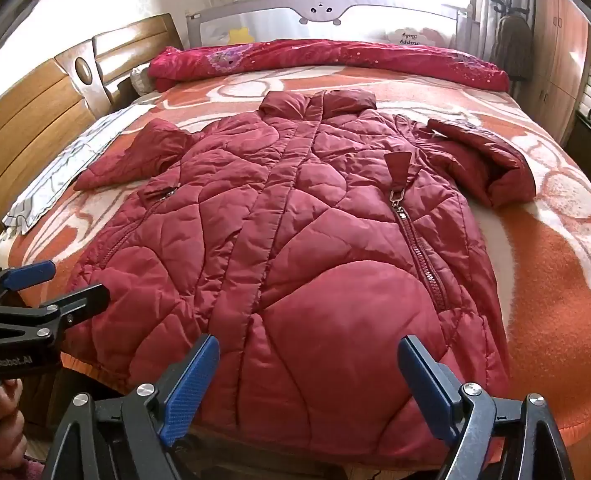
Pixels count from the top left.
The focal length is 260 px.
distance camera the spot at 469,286 186 millimeters.
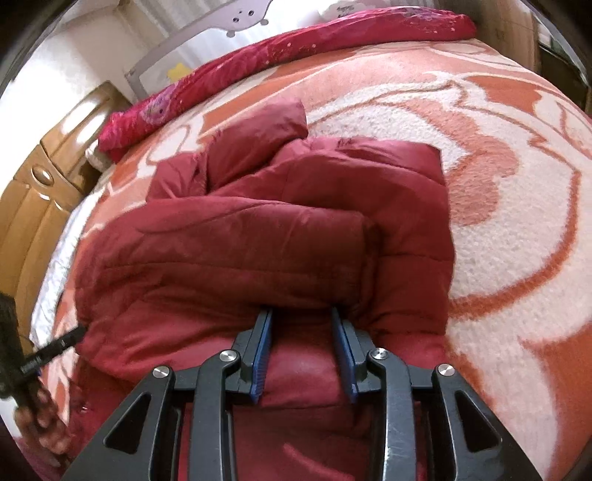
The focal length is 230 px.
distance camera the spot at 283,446 77 millimeters.
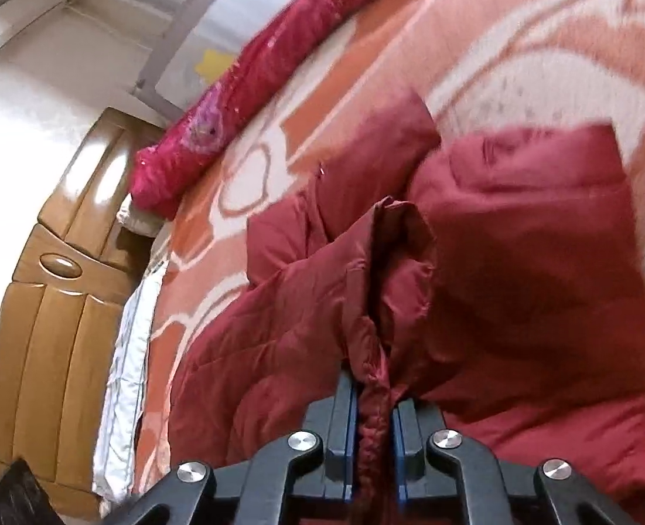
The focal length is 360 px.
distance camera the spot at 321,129 506 millimeters.
